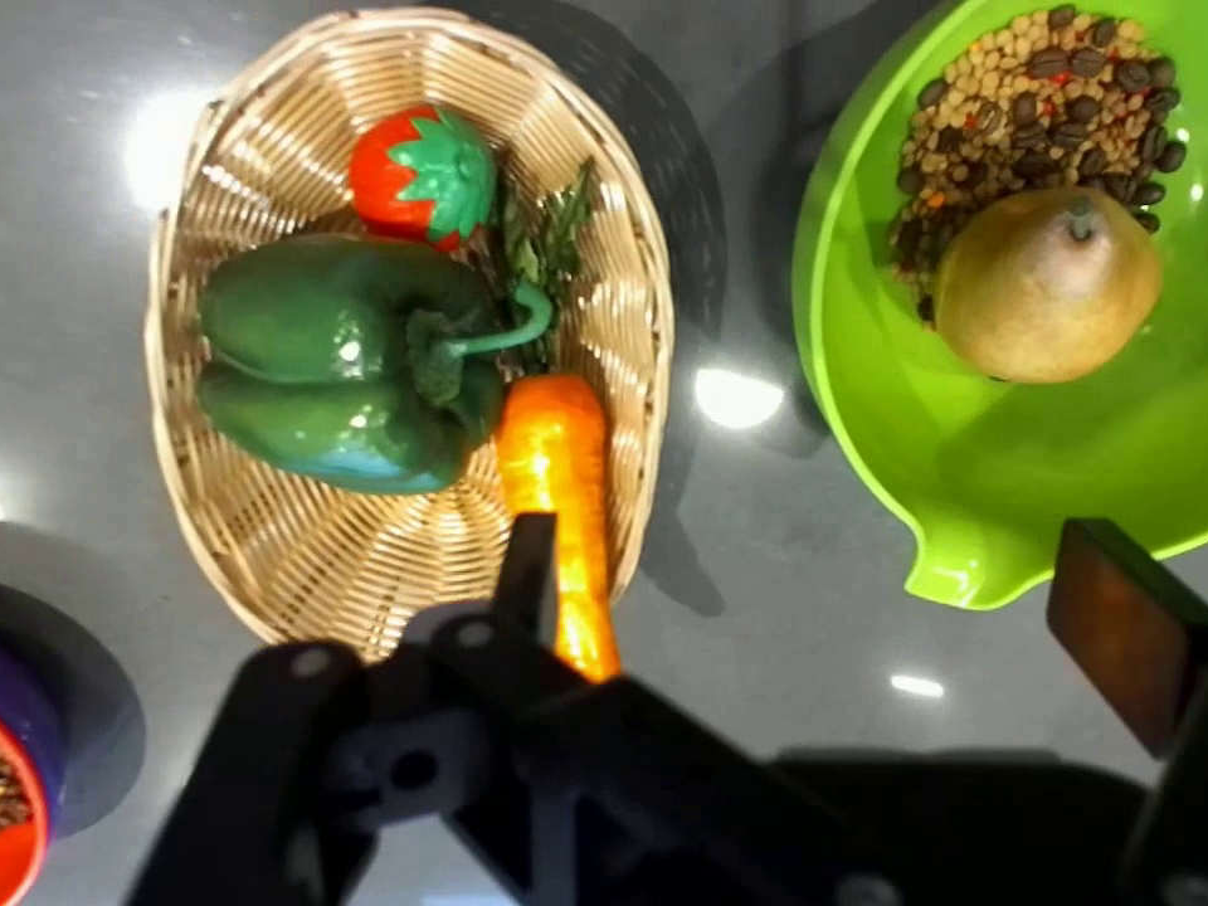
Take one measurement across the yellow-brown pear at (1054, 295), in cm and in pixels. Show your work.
Actual size ≈ 6.3 cm
Edge pixels: (975, 216), (1115, 356)
Apparent size = √((1115 − 975)² + (356 − 216)²) = 198 px
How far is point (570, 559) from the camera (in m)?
0.298
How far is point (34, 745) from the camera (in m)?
0.347
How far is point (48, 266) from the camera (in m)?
0.322
